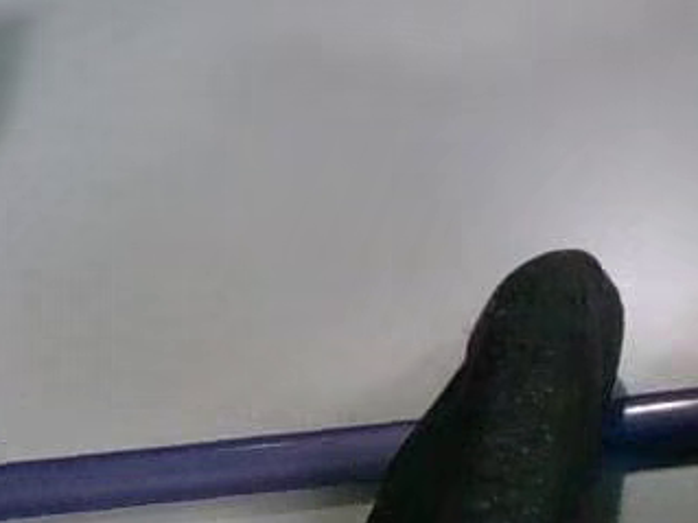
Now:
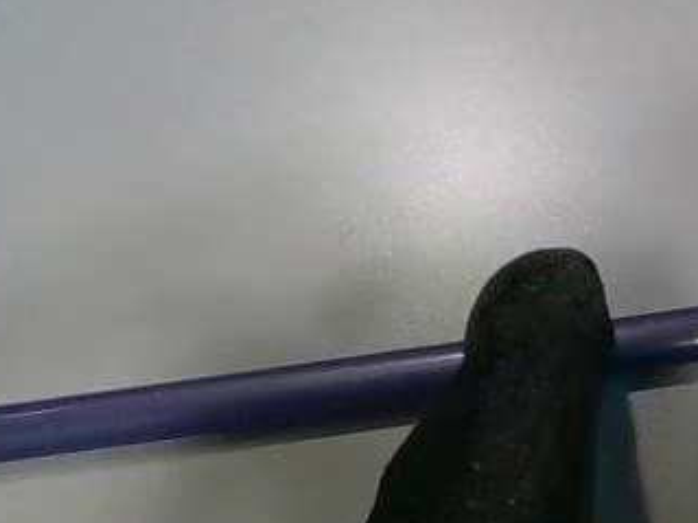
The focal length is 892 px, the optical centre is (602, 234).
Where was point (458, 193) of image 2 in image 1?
out of view
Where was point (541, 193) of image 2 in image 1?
out of view
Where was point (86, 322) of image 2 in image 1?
hidden
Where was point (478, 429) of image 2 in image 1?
on the gripper
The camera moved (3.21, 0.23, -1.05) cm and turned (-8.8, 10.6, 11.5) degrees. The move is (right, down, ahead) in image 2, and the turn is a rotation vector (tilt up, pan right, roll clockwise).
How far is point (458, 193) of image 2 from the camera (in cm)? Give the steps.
Same point in image 1: out of view, so can't triangulate
Estimated depth ~ 12.9 cm
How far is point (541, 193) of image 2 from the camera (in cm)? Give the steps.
Same point in image 1: out of view, so can't triangulate
Estimated depth ~ 12.8 cm
